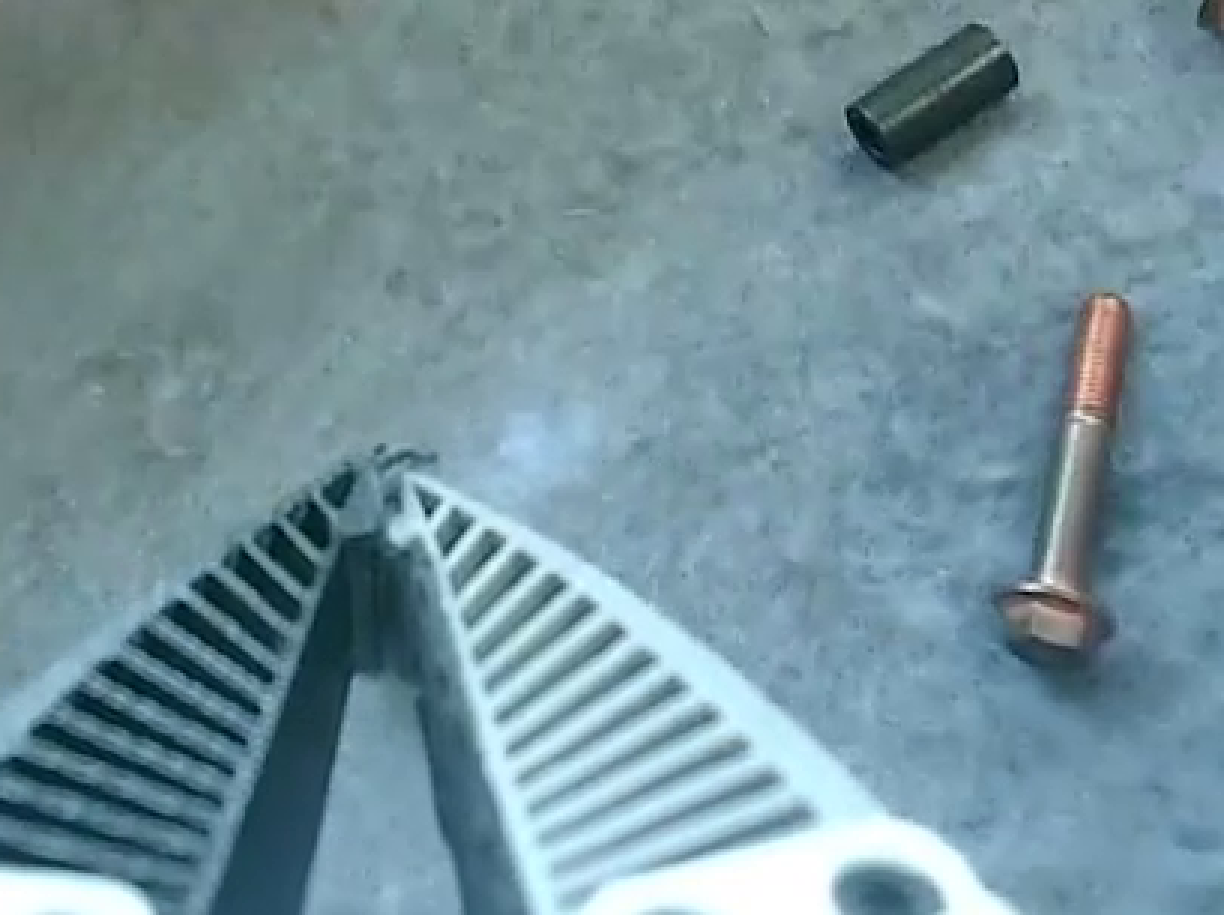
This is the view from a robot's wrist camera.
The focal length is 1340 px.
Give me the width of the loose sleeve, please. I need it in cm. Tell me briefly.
It's about 1.8 centimeters across.
